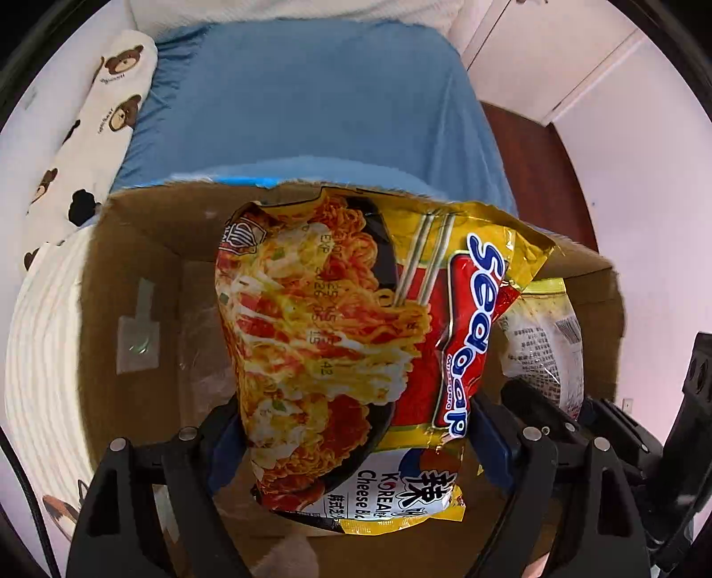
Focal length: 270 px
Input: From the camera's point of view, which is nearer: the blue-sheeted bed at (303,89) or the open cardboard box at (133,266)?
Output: The open cardboard box.
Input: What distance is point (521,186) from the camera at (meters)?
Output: Approximately 1.237 m.
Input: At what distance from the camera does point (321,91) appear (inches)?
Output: Approximately 23.9 in.
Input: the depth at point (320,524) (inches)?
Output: Approximately 3.2 in.
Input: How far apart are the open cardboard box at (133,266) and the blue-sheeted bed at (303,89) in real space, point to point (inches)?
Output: Approximately 30.5 in.
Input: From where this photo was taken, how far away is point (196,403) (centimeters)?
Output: Approximately 16.7 cm.
